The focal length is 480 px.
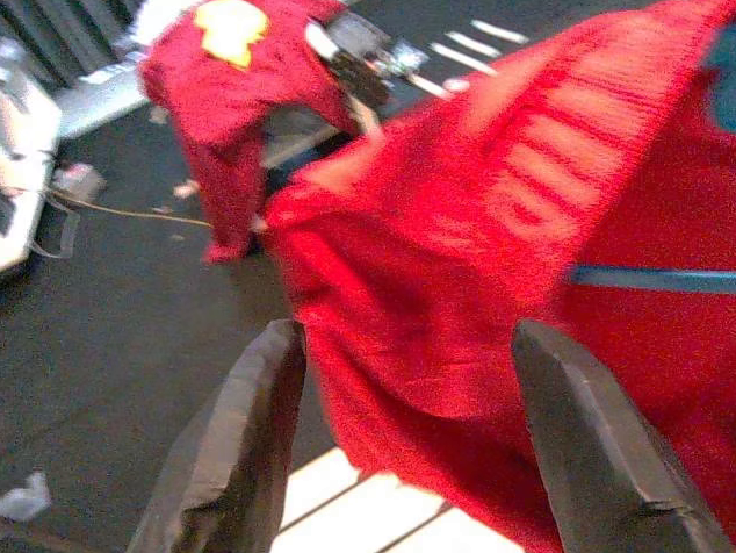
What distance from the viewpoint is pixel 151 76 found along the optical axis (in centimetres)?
141.4

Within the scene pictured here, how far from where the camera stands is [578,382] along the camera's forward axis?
0.076 meters

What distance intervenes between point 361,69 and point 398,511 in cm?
86.0

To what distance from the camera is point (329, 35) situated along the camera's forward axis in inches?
44.46

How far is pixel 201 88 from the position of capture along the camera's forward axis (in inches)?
42.66

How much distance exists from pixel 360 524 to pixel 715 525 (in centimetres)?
82.7

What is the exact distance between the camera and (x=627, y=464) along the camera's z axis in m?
0.063

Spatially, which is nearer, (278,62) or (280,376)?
(280,376)

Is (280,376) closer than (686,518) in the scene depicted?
No

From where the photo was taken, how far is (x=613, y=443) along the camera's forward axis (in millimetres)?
66

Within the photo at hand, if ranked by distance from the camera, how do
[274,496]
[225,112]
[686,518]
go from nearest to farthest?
[686,518], [274,496], [225,112]

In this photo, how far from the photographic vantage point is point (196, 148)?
108.3 centimetres

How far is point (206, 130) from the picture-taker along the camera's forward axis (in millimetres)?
1056

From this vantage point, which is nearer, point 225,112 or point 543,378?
point 543,378

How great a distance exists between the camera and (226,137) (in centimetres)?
105.5

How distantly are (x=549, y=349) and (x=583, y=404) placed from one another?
0.045ft

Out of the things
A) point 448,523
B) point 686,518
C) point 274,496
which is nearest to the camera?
point 686,518

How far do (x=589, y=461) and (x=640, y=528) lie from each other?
0.011m

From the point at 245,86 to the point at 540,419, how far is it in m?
1.128

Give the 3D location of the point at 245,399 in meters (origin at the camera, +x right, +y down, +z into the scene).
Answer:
(-0.019, 0.019, 0.072)

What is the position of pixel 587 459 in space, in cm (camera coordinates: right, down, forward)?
(3.3, 2.7, 7.0)

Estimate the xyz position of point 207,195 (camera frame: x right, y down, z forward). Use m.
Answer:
(-0.405, -0.203, 1.195)

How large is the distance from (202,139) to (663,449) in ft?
3.678
